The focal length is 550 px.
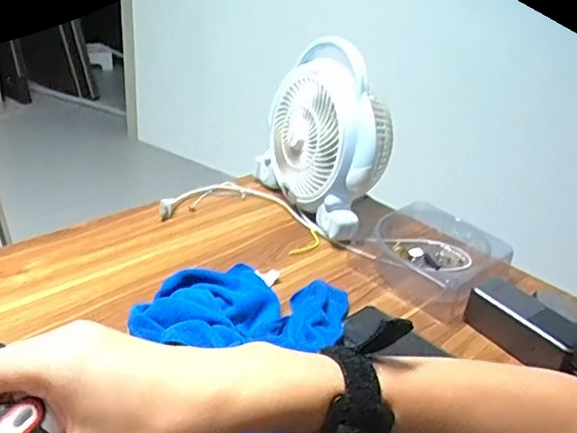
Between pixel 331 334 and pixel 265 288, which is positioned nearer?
pixel 331 334

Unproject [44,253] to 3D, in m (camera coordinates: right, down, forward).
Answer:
(-0.324, 0.048, 0.731)

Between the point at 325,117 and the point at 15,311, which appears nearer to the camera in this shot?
the point at 15,311

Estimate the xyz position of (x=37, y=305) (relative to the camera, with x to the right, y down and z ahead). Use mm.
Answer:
(-286, 102, 626)

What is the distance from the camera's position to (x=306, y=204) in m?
0.880

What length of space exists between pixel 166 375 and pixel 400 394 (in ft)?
0.402

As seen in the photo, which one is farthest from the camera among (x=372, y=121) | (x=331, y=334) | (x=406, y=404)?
(x=372, y=121)

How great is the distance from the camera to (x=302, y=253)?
2.614ft

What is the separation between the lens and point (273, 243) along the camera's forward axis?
31.94 inches

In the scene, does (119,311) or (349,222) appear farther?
(349,222)

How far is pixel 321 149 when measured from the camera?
829 mm

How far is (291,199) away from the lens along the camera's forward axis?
904 mm

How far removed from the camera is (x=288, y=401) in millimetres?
277

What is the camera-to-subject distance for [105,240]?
774mm

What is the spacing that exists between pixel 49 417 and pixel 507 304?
1.683 ft

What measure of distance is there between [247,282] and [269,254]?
0.121 m

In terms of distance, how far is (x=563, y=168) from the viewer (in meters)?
0.554

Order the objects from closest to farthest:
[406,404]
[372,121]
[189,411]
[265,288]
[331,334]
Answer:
[189,411] → [406,404] → [331,334] → [265,288] → [372,121]

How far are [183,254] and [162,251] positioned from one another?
30mm

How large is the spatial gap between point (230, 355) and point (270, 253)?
19.44 inches

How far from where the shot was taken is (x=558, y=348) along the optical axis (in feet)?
1.931

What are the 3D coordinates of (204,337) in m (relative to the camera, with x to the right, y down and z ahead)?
(-0.083, 0.119, 0.543)

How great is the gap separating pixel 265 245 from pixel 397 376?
0.511 metres
